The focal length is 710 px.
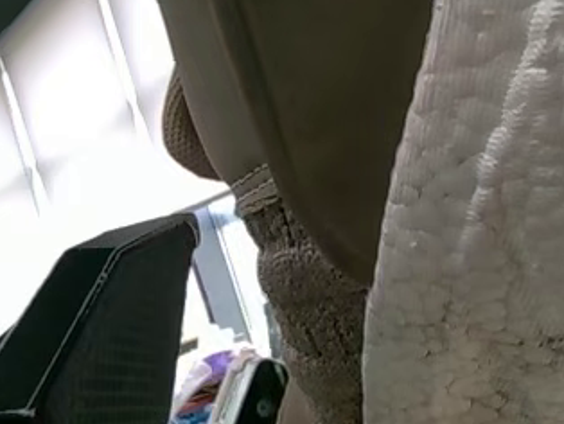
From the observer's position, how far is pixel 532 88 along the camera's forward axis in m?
0.069

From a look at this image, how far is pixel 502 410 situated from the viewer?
0.091 m

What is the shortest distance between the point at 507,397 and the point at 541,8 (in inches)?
2.00

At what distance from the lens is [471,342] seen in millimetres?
85

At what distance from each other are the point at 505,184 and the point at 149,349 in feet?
0.152

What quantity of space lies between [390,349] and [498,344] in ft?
0.045

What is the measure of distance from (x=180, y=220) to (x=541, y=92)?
0.165 ft

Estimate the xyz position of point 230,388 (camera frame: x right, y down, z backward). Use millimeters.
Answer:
(-23, 79, -324)

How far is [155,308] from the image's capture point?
9.0 cm

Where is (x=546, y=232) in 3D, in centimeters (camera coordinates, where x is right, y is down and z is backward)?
(2.9, 0.2, -7.5)

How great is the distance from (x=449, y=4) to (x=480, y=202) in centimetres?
2.1

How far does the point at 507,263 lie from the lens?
78 mm

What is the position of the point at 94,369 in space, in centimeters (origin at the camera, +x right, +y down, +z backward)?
(-1.8, 1.6, -7.3)

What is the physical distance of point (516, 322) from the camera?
0.271ft

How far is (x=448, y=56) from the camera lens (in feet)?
0.239

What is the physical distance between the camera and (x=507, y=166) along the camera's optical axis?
7.3 centimetres

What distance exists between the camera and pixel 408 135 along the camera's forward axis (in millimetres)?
78
